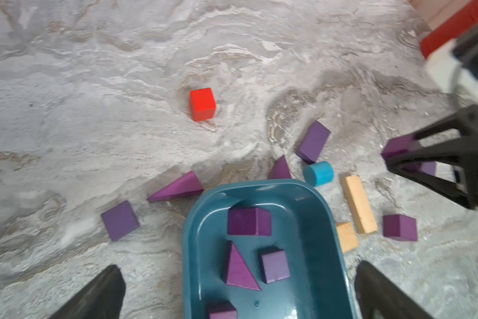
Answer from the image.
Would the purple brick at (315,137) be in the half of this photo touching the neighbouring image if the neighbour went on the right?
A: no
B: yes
B
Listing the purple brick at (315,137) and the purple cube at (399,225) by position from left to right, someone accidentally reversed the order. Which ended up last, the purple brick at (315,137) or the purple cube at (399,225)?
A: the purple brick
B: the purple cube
A
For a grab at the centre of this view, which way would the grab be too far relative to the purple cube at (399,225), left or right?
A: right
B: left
B
